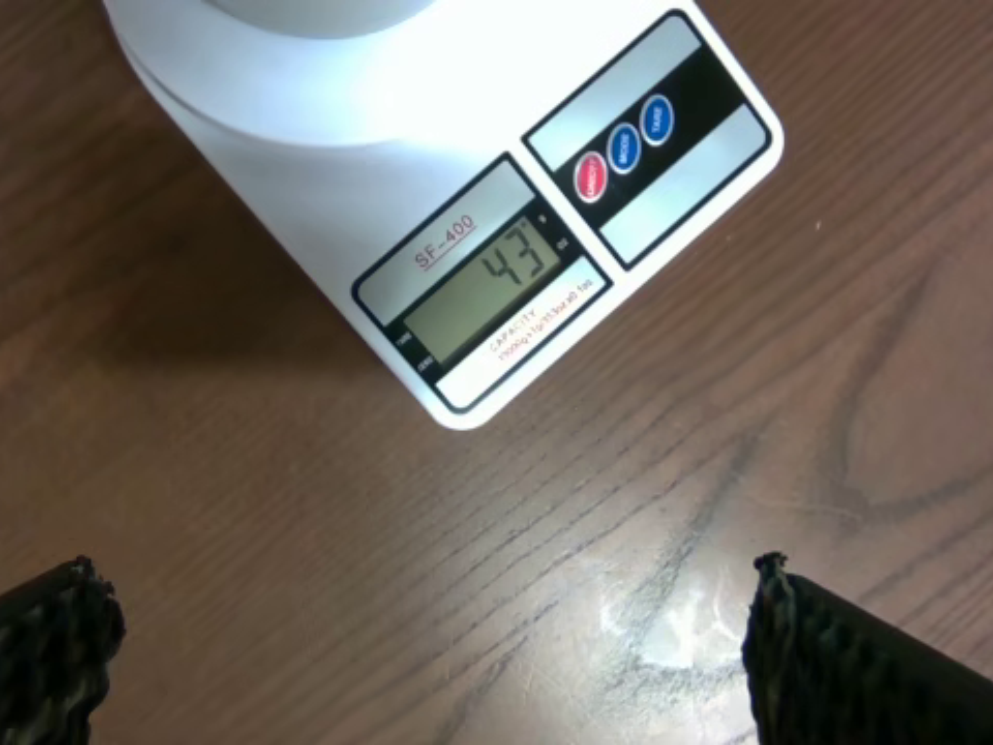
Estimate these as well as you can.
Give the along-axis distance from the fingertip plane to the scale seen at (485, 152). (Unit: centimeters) Still 15.1 cm.
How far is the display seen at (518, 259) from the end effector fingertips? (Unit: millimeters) It measures 143 mm.
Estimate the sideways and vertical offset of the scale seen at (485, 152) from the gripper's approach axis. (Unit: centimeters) Shift 1.5 cm to the right and 4.1 cm up.
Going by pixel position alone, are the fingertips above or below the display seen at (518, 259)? In the 2D image, the fingertips are below the display seen at (518, 259).
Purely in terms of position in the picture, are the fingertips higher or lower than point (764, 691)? In the picture, the fingertips appear higher than point (764, 691).
